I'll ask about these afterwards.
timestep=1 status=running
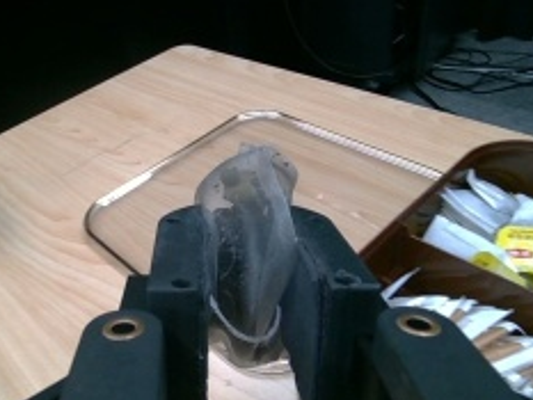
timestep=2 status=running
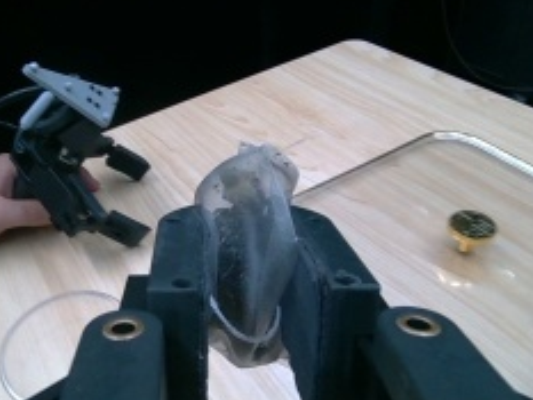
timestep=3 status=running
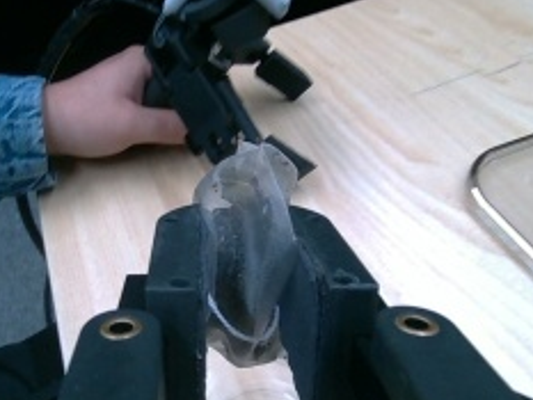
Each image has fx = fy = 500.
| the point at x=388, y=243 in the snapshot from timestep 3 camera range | 30 centimetres. |
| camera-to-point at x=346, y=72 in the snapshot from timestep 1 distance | 178 centimetres. |
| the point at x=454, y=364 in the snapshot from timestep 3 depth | 7 centimetres. |
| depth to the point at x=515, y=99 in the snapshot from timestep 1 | 182 centimetres. |
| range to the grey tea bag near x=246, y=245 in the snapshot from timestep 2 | 9 centimetres. |
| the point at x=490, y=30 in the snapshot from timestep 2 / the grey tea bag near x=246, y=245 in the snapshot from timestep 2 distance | 172 centimetres. |
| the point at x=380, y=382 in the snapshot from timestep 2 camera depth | 7 centimetres. |
